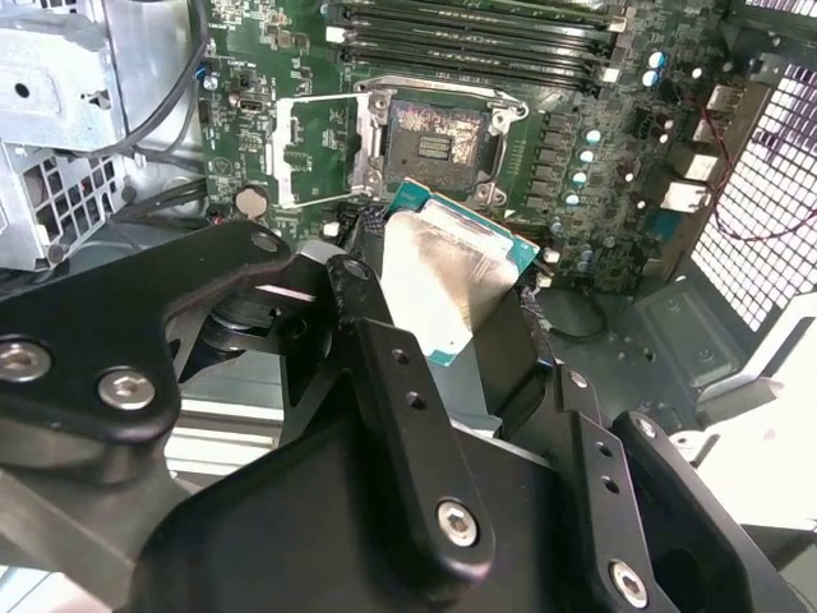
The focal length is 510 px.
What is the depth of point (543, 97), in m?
0.292
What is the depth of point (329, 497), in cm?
6.5
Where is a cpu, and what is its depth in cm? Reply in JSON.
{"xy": [447, 273], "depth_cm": 14.6}
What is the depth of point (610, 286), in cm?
36.7
